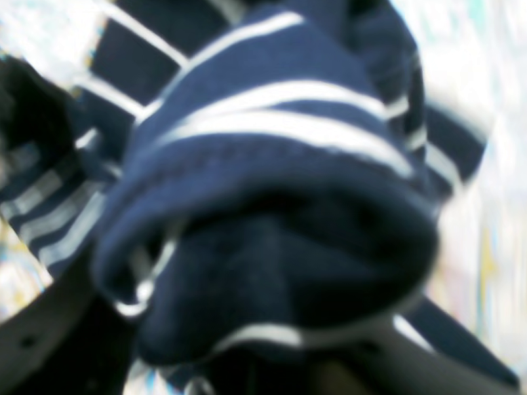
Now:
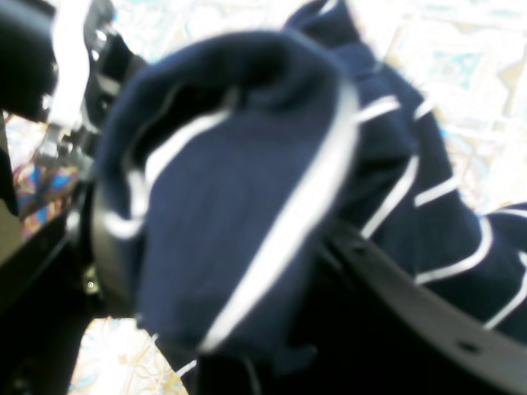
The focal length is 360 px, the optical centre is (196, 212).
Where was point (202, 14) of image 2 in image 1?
[86, 10]
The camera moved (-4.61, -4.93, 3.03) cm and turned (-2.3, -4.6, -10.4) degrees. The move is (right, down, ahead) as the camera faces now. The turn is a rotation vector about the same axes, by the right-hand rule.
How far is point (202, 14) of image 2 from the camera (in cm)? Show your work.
Match in image 1: (86, 10)
Lens distortion: small
Corrected for the turn = (86, 10) rotated by (2.3, 4.6, 10.4) degrees = (154, -20)
Shift in x = 154 - 202 = -48 px
Pixels from centre = 154 - 196 = -42 px
Depth = (focal length * move right - pixels from centre * move ahead) / shift = (360 * (-4.61) - (-42) * 3.03) / (-48) = (-1659.6 - (-127.26)) / (-48) = -1532.34 / (-48) = 31.9 cm
